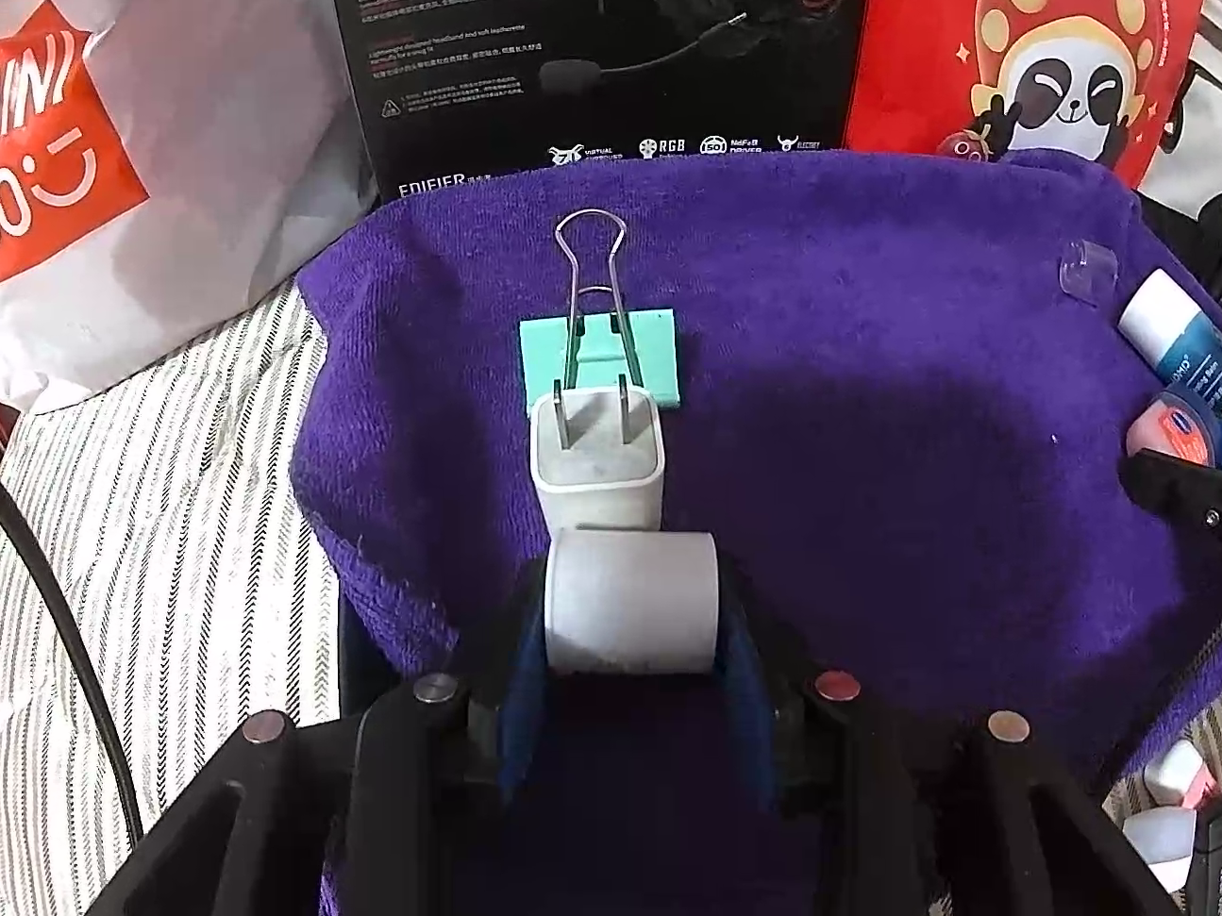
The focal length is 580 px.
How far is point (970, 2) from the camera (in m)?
0.159
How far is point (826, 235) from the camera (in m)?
0.197
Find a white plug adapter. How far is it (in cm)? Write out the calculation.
Pixel: (594, 441)
Edges: (529, 462), (663, 454)
Apparent span = sqrt((663 - 529)**2 + (462 - 454)**2) = 134 px
Actual span ~ 2.7 cm
Depth = focal length * actual span / apparent span = 580 * 2.7 / 134 = 11.7 cm
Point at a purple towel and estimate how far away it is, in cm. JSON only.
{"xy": [897, 428], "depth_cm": 15.2}
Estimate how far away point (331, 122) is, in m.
0.186
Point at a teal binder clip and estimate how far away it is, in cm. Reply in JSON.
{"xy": [567, 352], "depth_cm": 14.7}
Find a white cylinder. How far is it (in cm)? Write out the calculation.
Pixel: (630, 603)
Edges: (544, 601), (717, 601)
Apparent span = 717 - 544 = 173 px
Actual span ~ 3.0 cm
Depth = focal length * actual span / apparent span = 580 * 3.0 / 173 = 10.1 cm
